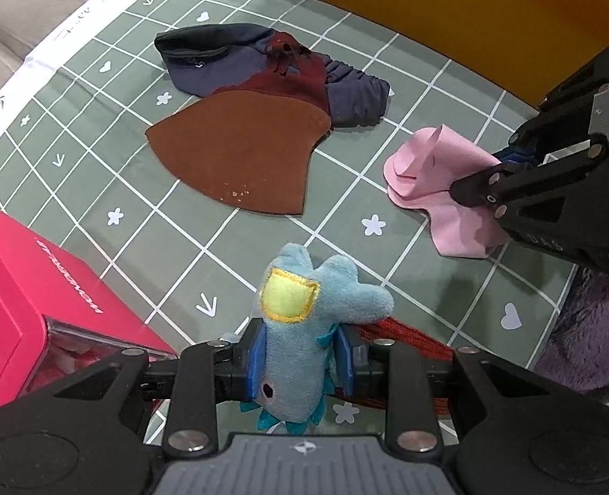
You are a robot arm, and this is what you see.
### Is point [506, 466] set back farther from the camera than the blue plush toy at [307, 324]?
nope

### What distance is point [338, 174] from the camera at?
23.7 cm

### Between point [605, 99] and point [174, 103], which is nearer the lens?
point [605, 99]

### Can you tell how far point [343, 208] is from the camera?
22.9 cm

